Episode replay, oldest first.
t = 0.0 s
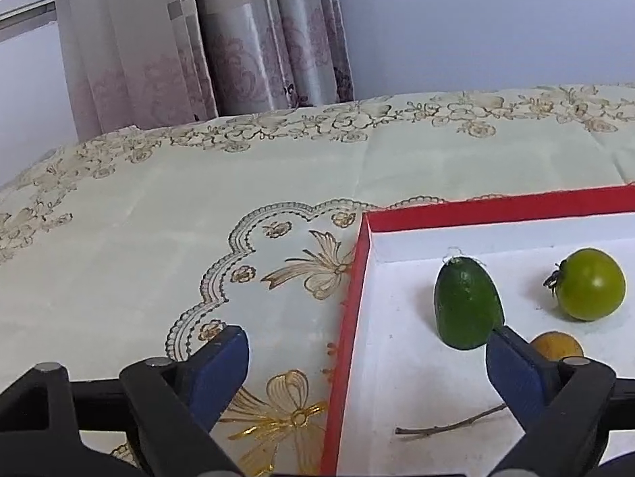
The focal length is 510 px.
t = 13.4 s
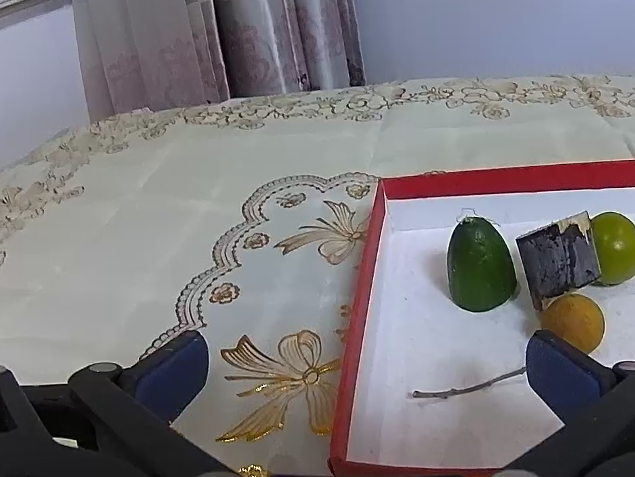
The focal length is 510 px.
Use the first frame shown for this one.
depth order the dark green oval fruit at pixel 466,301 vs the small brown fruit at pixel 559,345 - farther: dark green oval fruit
